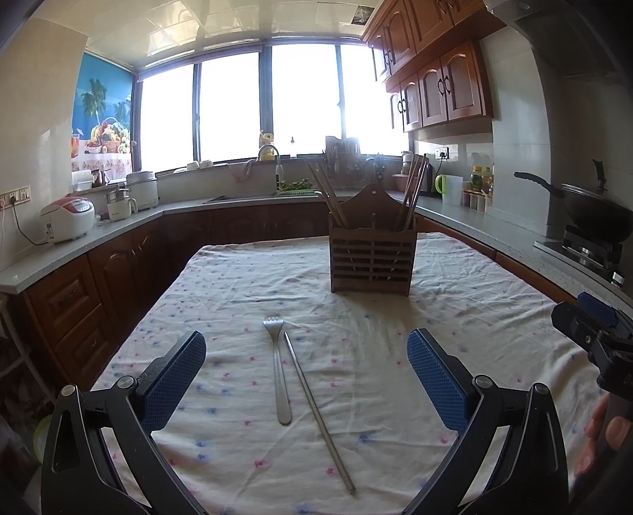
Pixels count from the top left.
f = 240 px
Input: Is the spot at pixel (200, 432) further back in the scene than the small kettle at (119, 204)?
Output: no
Input: Is the spot at pixel (375, 308) further back in the scene than the spot at pixel (381, 184)?
Output: no
Input: Is the spot at pixel (350, 302) further back in the scene than the spot at pixel (95, 225)?
Output: no
Input: Is the spot at pixel (448, 322) further back in the scene than the spot at pixel (240, 241)?
Output: no
Input: In three-dimensional space, how far apart are the small kettle at (119, 204) and the spot at pixel (95, 225) in centimetres?
Output: around 20.6 cm
